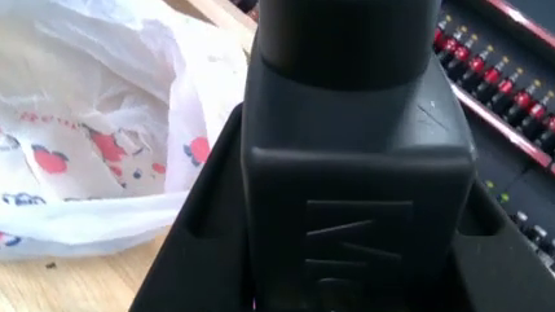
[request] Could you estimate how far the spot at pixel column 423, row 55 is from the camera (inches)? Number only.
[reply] 2.8
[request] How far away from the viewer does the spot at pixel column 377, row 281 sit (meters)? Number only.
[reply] 0.077
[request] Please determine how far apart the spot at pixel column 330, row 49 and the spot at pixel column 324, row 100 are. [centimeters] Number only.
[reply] 0.8
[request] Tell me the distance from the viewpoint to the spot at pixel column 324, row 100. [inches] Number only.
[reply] 2.7
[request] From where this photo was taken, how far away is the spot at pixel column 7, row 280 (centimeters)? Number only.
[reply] 27.1
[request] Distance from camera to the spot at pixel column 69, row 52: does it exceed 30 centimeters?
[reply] Yes.
